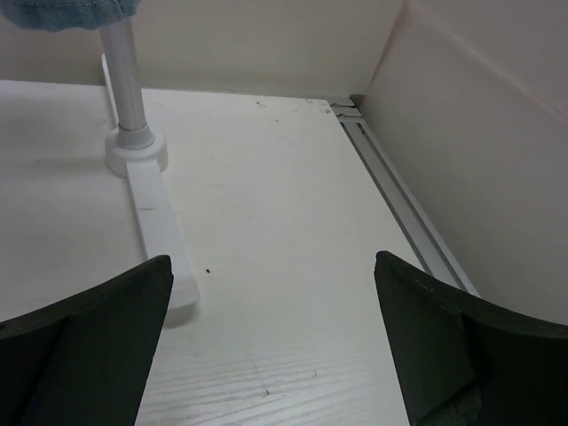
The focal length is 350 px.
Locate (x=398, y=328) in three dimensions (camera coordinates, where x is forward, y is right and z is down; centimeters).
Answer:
(11.7, 3.8, 3.8)

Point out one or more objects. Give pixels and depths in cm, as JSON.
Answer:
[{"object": "rack post", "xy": [124, 71], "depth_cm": 28.3}]

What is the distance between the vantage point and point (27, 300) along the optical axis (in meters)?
0.24

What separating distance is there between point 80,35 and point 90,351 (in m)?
0.47

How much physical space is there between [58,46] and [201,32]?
0.576 feet

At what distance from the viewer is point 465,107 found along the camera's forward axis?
397 mm

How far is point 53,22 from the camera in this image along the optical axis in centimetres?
15.5

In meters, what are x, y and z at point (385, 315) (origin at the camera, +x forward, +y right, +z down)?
(0.133, 0.038, 0.038)

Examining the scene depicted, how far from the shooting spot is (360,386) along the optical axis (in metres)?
0.26

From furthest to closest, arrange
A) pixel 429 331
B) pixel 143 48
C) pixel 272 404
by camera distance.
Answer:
pixel 143 48 > pixel 272 404 > pixel 429 331

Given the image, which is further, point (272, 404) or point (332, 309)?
point (332, 309)

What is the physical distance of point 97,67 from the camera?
44.7 centimetres

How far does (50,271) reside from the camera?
0.26m

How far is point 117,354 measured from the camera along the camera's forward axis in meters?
0.10

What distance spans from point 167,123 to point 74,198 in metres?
0.15

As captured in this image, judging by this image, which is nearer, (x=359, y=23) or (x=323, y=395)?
(x=323, y=395)

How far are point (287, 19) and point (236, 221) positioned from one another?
0.30 meters

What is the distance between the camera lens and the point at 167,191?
0.32m
